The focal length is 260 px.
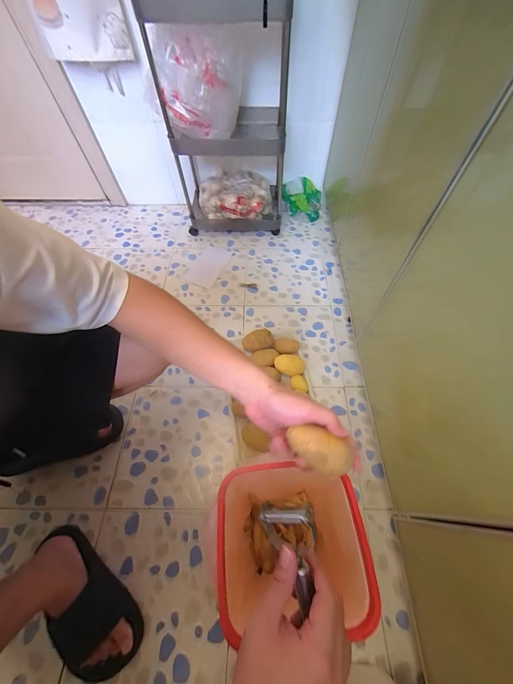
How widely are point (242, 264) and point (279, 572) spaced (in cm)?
93.4

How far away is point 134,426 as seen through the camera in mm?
693

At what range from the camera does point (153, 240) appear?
3.556 feet

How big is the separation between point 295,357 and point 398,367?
0.323 metres

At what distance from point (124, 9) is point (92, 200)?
650 millimetres

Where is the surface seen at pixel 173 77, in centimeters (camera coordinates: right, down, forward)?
(-21.3, -68.6, 68.4)

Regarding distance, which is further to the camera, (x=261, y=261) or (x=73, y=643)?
(x=261, y=261)

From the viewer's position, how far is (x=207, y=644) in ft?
1.575

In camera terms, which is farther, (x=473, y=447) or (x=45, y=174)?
(x=45, y=174)

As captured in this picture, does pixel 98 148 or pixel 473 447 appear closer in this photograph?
pixel 473 447

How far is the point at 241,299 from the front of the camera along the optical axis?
91.8 centimetres

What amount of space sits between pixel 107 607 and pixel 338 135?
1552 mm

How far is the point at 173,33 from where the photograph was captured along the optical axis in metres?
0.632

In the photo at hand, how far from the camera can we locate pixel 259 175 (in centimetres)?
109.1

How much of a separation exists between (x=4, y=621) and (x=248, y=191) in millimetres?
1175

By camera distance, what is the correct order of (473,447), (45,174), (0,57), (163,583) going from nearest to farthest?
(163,583), (473,447), (0,57), (45,174)

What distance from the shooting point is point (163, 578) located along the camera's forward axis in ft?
1.780

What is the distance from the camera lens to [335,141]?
3.496ft

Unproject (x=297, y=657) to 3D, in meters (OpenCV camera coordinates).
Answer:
(0.033, 0.255, 0.203)

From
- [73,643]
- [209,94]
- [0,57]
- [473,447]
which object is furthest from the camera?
[0,57]

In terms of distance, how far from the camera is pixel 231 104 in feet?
2.464

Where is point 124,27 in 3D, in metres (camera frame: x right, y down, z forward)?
(-0.354, -0.851, 0.717)

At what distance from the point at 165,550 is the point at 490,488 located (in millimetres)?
755
